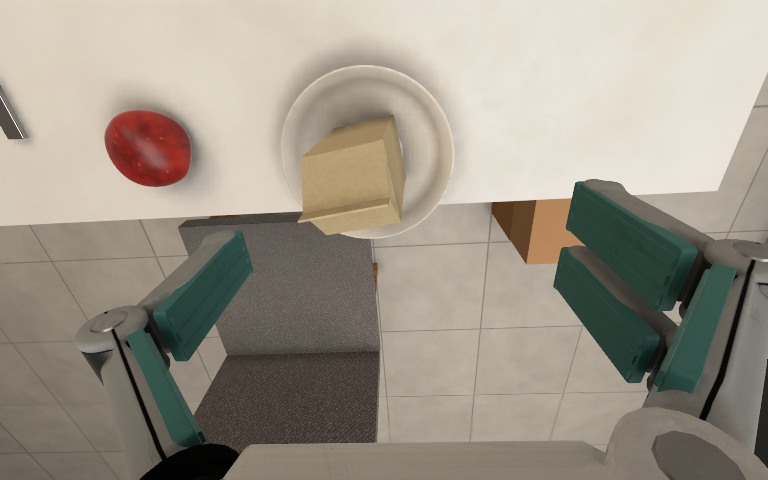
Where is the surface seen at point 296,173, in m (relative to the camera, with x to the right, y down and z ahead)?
(-0.107, -0.081, 0.412)

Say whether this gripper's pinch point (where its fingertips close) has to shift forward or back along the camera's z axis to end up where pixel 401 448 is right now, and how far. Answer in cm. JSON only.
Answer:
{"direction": "back", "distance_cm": 8.9}

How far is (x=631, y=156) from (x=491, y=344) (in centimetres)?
131.0

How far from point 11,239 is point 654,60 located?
81.44 inches

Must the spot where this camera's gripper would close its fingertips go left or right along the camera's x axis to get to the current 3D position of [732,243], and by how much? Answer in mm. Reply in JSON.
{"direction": "right", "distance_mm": 69}

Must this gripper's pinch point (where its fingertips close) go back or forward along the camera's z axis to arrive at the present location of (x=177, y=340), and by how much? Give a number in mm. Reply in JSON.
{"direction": "back", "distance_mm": 39}

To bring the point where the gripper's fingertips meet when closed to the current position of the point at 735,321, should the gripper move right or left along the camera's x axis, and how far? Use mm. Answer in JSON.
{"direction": "right", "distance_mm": 50}

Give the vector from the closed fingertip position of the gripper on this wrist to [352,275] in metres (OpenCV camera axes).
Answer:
(-0.088, 0.090, 0.738)

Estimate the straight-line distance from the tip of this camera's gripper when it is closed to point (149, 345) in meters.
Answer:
0.08

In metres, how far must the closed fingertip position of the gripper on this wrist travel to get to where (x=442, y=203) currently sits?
0.34

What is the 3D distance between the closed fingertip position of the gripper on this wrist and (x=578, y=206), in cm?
6.3

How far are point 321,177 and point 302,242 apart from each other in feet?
1.84

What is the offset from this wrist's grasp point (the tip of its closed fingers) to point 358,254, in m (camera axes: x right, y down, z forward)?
(-0.070, 0.035, 0.708)

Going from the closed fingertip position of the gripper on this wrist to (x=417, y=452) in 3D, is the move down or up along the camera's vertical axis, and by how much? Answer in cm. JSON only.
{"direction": "down", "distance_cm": 2.4}

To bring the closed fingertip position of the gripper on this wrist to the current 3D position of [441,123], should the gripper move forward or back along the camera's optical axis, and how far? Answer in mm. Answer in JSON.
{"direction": "forward", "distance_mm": 243}

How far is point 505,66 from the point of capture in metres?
0.38

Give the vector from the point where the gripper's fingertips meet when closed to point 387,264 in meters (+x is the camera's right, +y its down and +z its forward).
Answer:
(0.007, 0.099, 1.251)

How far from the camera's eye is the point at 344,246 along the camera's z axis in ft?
2.72

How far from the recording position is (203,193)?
1.512 feet

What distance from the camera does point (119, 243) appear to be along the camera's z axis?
1.36m
